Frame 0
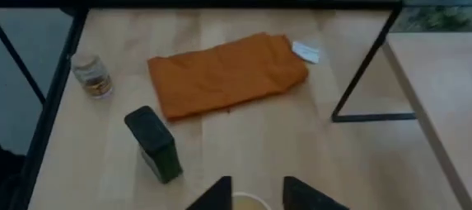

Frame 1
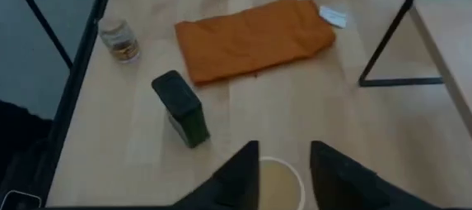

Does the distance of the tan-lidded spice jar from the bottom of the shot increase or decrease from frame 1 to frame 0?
decrease

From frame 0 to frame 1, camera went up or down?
down

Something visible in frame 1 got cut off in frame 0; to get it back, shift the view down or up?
down

